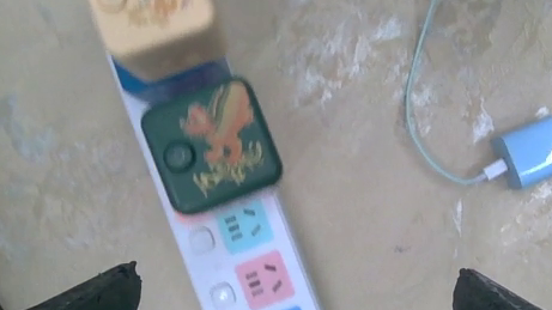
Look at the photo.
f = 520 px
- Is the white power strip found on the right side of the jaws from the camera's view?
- no
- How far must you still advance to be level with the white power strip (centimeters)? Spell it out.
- thirteen centimetres
